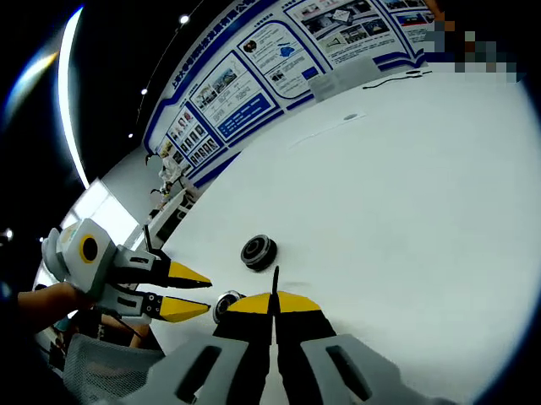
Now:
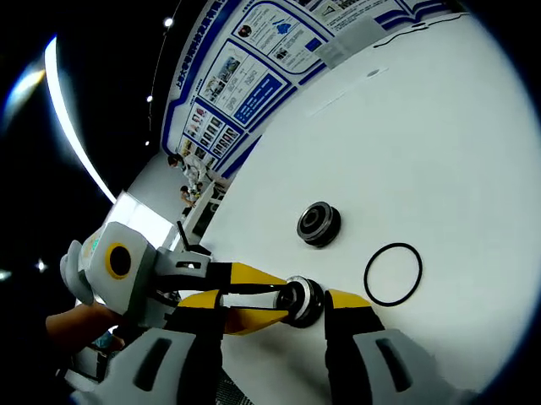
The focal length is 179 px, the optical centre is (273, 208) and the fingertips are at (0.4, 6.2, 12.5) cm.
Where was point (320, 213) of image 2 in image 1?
[260, 244]
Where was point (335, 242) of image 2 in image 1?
[269, 269]
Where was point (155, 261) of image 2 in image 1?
[114, 255]
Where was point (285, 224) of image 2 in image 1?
[234, 247]
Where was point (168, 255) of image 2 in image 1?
[125, 252]
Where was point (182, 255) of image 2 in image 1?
[137, 252]
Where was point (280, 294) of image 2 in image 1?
[218, 303]
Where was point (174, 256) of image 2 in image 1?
[130, 253]
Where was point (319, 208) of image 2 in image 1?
[260, 240]
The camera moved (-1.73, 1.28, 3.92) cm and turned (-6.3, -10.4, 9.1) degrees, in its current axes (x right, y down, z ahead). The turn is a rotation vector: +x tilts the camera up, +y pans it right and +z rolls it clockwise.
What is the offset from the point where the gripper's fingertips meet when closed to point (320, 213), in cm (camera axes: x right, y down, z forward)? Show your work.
Same point in image 1: (260, 244)
Lens distortion: too large to triangulate
Depth ≈ 16.1 cm
Right of the camera = (x − centre x) × depth / focal length = (320 − 273) × 16.1 / 179 = 4.2 cm
Down from the camera = (y − centre y) × depth / focal length = (213 − 208) × 16.1 / 179 = 0.4 cm
From the fingertips = (right, down, depth) − fingertips = (4.2, 0.4, 16.1) − (0.4, 6.2, 12.5) = (3.8, -5.8, 3.6) cm
Is that point where the fingertips would close? no
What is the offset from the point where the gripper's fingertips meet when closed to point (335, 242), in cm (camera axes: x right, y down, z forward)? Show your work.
Same point in image 1: (269, 269)
Lens distortion: too large to triangulate
Depth ≈ 15.3 cm
Right of the camera ≈ 5.5 cm
Down from the camera ≈ 3.1 cm
From the fingertips = (right, down, depth) − fingertips = (5.5, 3.1, 15.3) − (0.4, 6.2, 12.5) = (5.1, -3.1, 2.8) cm
Is that point where the fingertips would close? no
